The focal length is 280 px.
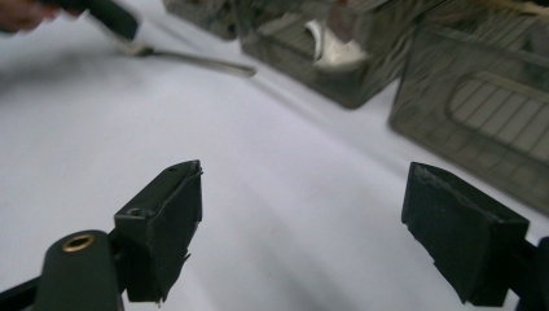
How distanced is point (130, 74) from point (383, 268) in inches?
11.38

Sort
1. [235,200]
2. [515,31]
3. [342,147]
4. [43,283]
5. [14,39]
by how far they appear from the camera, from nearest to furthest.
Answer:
1. [43,283]
2. [235,200]
3. [342,147]
4. [515,31]
5. [14,39]

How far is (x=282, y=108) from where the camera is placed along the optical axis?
0.23 m

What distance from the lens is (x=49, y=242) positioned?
169 mm

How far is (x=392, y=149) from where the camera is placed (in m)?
0.19

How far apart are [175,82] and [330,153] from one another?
0.17m

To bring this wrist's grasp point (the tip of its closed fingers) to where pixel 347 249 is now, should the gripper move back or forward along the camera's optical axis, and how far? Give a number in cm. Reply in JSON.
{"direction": "forward", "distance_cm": 3.7}

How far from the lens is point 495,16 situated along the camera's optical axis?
0.973 feet

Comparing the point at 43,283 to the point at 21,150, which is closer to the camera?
the point at 43,283

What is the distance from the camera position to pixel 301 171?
7.32 inches

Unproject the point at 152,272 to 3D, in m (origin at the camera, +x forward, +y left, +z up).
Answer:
(0.065, 0.028, -0.027)

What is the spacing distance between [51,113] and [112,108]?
0.194 feet

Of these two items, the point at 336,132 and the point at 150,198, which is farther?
the point at 336,132

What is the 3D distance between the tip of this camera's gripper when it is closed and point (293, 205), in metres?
0.06

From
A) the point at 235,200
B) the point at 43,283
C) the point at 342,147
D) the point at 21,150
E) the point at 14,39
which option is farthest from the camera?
the point at 14,39

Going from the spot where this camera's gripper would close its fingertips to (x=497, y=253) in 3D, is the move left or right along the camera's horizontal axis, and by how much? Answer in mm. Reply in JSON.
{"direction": "right", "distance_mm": 43}

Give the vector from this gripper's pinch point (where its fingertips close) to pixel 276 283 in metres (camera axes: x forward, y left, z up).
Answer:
(0.029, 0.008, -0.058)

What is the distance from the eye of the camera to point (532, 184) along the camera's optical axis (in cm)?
14.6

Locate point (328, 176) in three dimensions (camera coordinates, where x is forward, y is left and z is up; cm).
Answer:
(18.1, -3.5, -1.4)

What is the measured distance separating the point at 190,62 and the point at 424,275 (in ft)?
0.89

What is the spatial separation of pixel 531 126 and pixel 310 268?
0.597ft

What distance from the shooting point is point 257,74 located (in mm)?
266

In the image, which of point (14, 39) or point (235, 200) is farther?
point (14, 39)

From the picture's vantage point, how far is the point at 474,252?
0.07m

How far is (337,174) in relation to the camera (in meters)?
0.18

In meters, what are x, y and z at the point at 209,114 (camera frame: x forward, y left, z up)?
(0.234, 0.054, 0.034)

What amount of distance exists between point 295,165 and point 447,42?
10.8 cm
